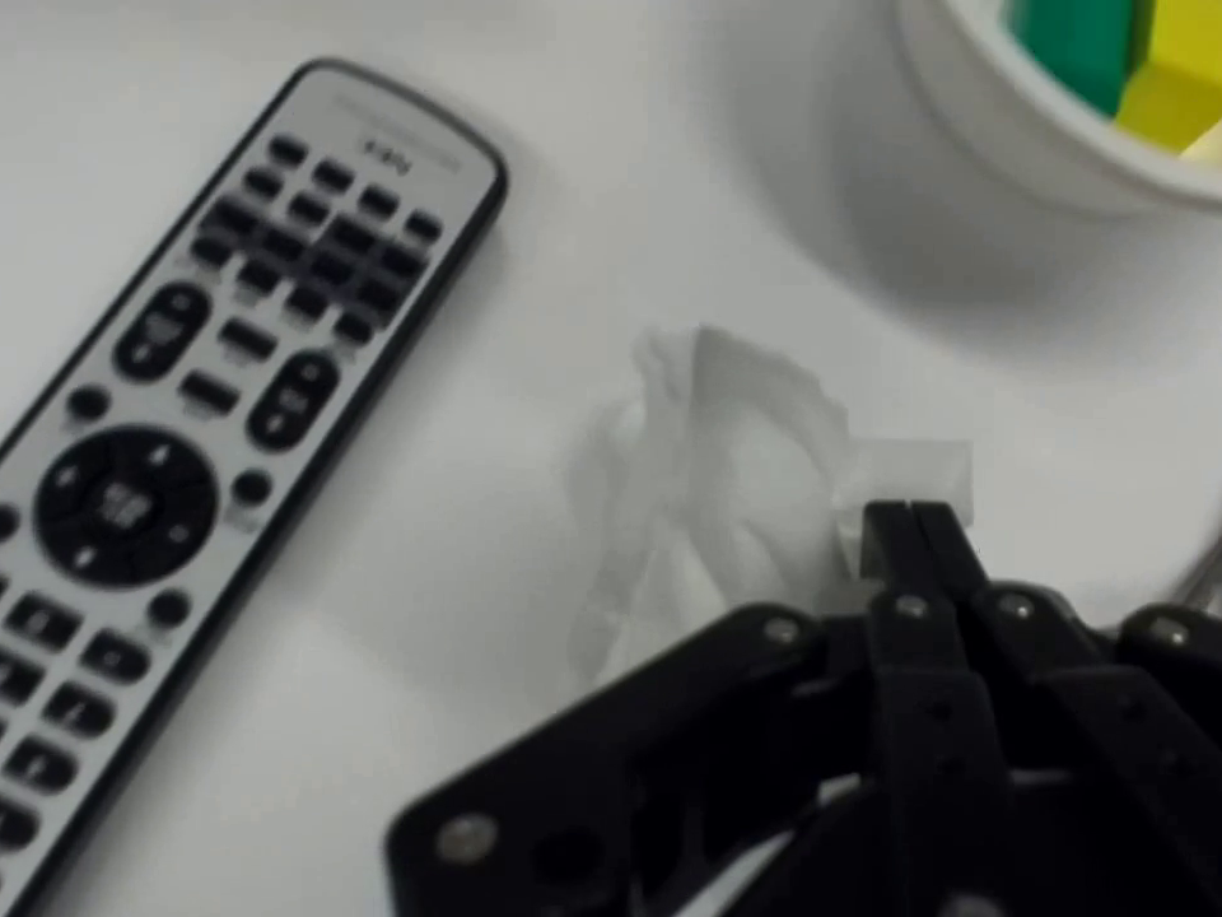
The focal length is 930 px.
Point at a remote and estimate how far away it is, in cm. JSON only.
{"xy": [98, 549], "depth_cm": 16.9}
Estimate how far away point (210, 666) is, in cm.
18.8
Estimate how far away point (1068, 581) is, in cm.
23.9
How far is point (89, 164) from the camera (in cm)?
20.5
